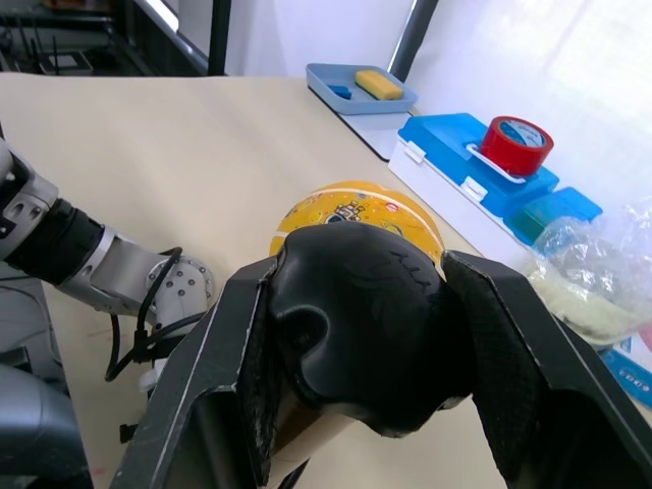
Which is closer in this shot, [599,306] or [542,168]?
[599,306]

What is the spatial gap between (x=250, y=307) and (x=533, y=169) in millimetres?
614

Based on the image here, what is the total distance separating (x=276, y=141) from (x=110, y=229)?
15.43 inches

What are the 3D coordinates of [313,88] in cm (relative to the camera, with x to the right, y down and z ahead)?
(-2.7, -31.0, 81.5)

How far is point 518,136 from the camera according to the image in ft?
1.946

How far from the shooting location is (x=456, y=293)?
0.279ft

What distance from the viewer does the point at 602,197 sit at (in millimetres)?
722

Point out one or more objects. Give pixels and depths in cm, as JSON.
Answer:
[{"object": "black handle", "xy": [356, 315], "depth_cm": 7.4}]

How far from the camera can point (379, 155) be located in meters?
0.704

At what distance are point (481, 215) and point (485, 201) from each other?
0.021 meters

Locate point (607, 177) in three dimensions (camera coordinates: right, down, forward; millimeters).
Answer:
(506, -112, 710)

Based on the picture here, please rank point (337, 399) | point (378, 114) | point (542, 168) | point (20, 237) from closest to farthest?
1. point (337, 399)
2. point (20, 237)
3. point (542, 168)
4. point (378, 114)

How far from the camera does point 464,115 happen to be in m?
0.697

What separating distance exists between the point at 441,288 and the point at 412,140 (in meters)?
0.581

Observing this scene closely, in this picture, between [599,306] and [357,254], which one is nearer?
[357,254]

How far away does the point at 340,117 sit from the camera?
776 mm

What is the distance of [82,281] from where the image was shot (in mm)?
290

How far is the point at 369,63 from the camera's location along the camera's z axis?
3.576ft
